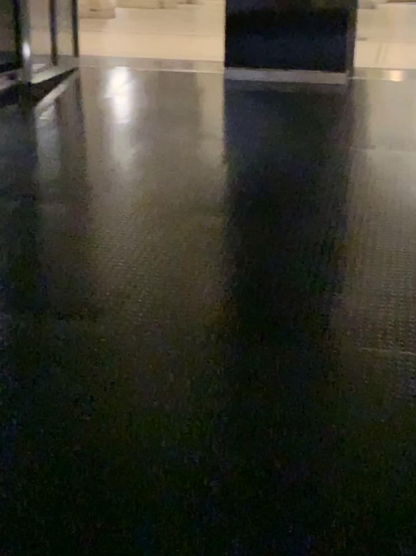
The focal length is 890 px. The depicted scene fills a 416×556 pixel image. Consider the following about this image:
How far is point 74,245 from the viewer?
3653 mm

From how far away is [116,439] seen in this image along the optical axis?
7.87 ft

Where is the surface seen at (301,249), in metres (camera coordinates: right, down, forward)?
(0.38, -0.11, 3.64)

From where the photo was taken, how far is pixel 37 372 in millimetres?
2754

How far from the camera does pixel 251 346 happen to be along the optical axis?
2905 mm

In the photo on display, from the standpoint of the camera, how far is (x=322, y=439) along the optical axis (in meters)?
2.39

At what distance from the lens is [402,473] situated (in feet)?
7.34

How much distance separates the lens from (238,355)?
9.36ft

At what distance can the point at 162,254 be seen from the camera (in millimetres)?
3598

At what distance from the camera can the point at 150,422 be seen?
2480mm
